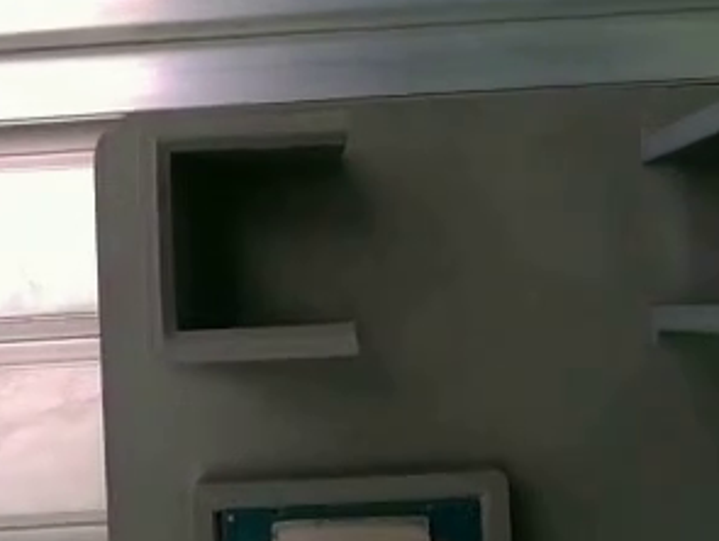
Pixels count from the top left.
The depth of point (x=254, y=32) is 0.20 m.
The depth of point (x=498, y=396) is 0.19 m.
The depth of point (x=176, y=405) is 0.19 m.
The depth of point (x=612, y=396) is 0.19 m.
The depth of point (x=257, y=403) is 0.19 m.
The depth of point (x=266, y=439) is 0.19 m.
